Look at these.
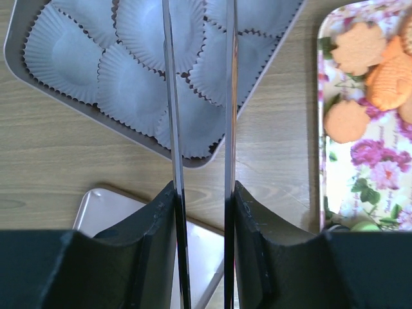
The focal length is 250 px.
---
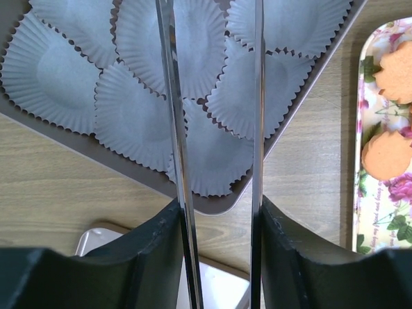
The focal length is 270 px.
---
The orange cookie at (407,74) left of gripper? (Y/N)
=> N.
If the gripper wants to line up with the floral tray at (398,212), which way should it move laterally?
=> Right.
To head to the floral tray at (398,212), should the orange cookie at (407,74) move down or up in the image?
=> Down.
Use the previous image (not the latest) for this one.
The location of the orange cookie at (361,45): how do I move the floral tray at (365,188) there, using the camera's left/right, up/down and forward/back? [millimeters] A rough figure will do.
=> Left 36mm, up 130mm and back 53mm.
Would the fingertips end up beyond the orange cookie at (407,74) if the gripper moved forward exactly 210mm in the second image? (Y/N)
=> Y.
